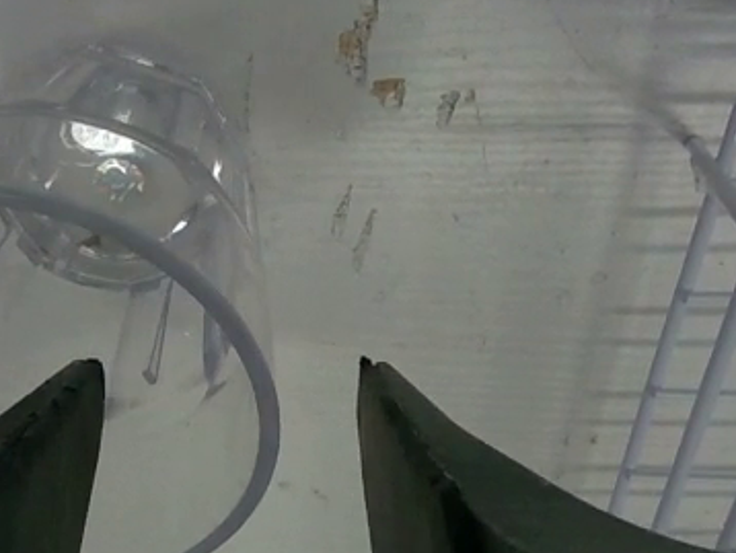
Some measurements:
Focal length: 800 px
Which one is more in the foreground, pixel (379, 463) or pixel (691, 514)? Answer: Pixel (379, 463).
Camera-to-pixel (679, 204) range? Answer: 0.207 m.
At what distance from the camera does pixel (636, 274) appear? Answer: 0.218 m.
